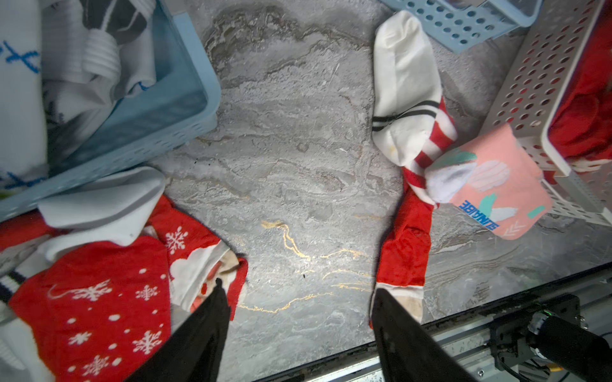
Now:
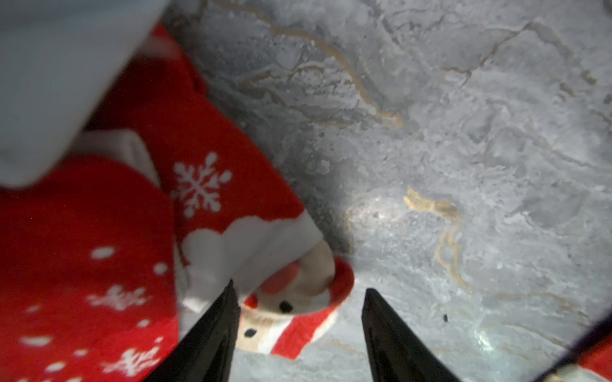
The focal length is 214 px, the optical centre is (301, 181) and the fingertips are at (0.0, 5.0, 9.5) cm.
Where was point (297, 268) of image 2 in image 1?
[219, 265]
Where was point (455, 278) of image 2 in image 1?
[299, 254]
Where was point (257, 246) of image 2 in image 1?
[202, 260]
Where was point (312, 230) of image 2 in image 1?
[224, 247]
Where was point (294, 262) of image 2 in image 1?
[217, 262]
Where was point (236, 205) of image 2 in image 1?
[191, 244]
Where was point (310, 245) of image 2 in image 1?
[224, 253]
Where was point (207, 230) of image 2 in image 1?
[180, 259]
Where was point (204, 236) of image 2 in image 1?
[179, 262]
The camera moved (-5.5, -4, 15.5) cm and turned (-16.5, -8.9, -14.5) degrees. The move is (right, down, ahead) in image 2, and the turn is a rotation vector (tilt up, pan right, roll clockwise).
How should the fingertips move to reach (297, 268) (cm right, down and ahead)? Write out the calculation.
Match in image 1: (219, 265)
Lens distortion: small
Corrected for the turn = (219, 265) rotated by (16.5, 8.9, 14.5) degrees = (249, 181)
Disparity in y = 181 − 268 = -87 px
Pixels from centre = 181 − 181 = 0 px
Depth = (focal length × move down − pixels from centre × move ahead) / disparity = (214 × (-4) − 0 × 15.5) / (-87) = (-856 − 0) / (-87) = -856 / (-87) = 9.8 cm
Right of the camera ≈ -0.2 cm
Down from the camera ≈ 3.8 cm
Offset = (right, down, depth) − fingertips = (-0.2, 3.8, 9.8) − (0.0, 5.0, 9.5) = (-0.2, -1.2, 0.3) cm
Between the fingers? maybe
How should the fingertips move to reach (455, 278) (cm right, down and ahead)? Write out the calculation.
Match in image 1: (299, 254)
Lens distortion: small
Corrected for the turn = (299, 254) rotated by (16.5, 8.9, 14.5) degrees = (322, 192)
Disparity in x = 322 − 455 = -133 px
Pixels from centre = 322 − 301 = 21 px
Depth = (focal length × move right − pixels from centre × move ahead) / disparity = (214 × (-5.5) − 21 × 15.5) / (-133) = (-1177 − 325.5) / (-133) = -1502.5 / (-133) = 11.3 cm
Right of the camera ≈ 8.1 cm
Down from the camera ≈ 4.9 cm
Offset = (right, down, depth) − fingertips = (8.1, 4.9, 11.3) − (0.0, 5.0, 9.5) = (8.1, -0.1, 1.8) cm
Between the fingers? no
